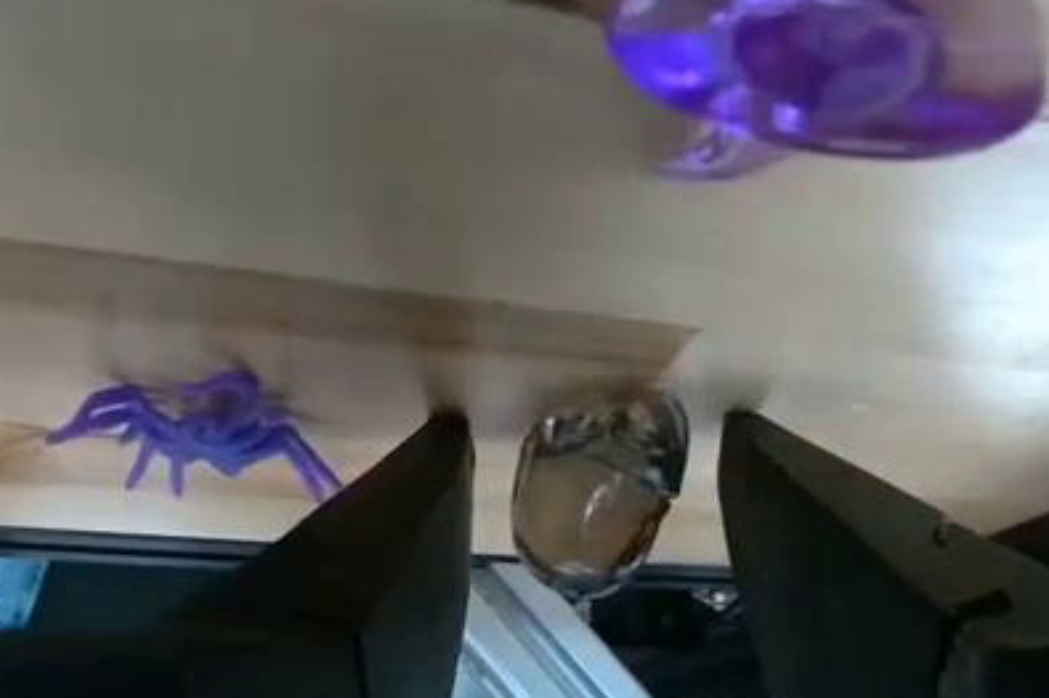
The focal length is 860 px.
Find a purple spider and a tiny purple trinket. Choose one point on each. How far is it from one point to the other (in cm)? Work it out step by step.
Purple spider: at (227, 431), depth ~ 10.0 cm
Tiny purple trinket: at (821, 22), depth ~ 4.9 cm
Gap across the image ~ 6.1 cm
Depth gap = 10.0 - 4.9 = 5.1 cm
Distance = sqrt(gap across the image**2 + depth gap**2) = sqrt(6.1**2 + 5.1**2) = 8.0 cm
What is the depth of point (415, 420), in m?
0.105
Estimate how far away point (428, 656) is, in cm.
7.8
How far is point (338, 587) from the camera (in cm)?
6.2
